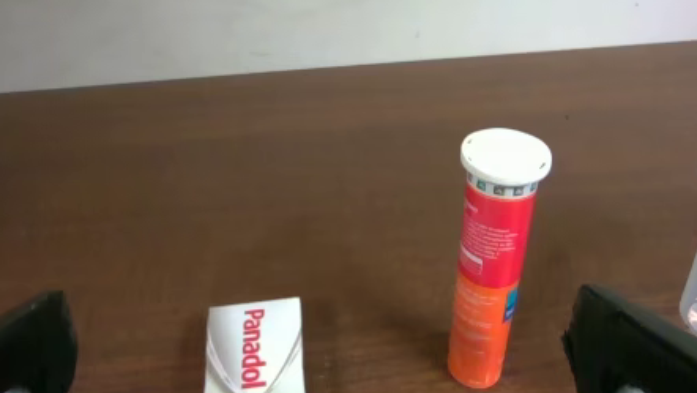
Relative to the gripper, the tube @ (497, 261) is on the right.
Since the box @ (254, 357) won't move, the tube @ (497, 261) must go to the left in the image to meet it.
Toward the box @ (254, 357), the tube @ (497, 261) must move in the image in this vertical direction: down.
